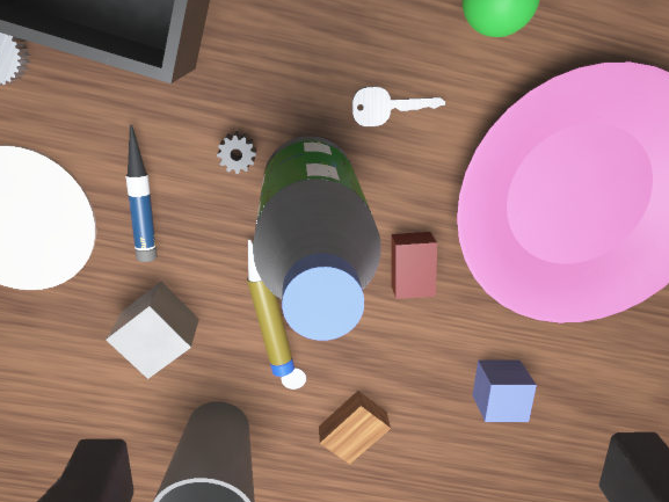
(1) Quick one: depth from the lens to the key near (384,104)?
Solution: 35.5 cm
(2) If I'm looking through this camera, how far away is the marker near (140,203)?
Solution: 35.6 cm
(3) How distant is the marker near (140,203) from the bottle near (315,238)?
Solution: 16.9 cm
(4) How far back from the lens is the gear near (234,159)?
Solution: 35.3 cm
